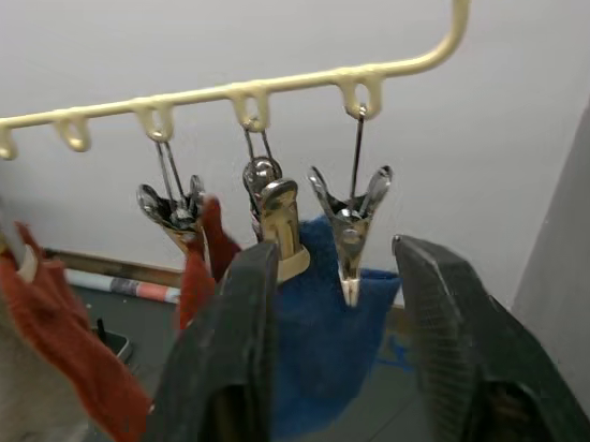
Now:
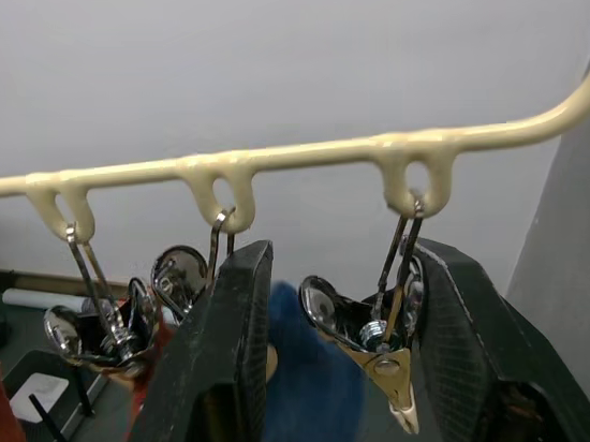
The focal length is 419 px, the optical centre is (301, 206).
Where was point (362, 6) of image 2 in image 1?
[382, 9]
